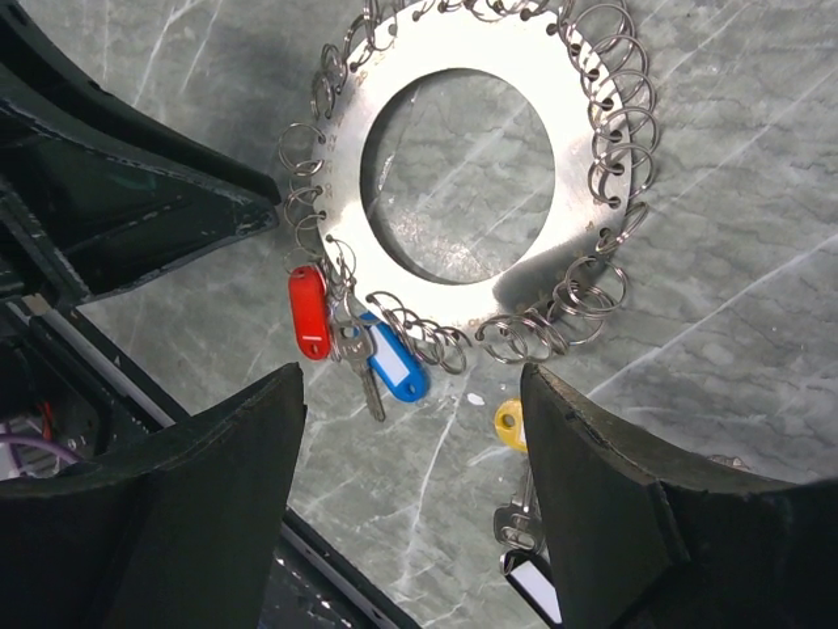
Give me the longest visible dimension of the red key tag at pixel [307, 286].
0.048 m.

